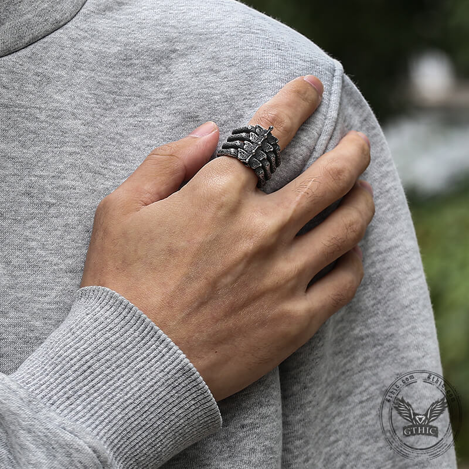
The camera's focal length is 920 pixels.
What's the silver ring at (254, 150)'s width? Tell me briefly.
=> The span of the silver ring at (254, 150) from edge to edge is 2.6cm.
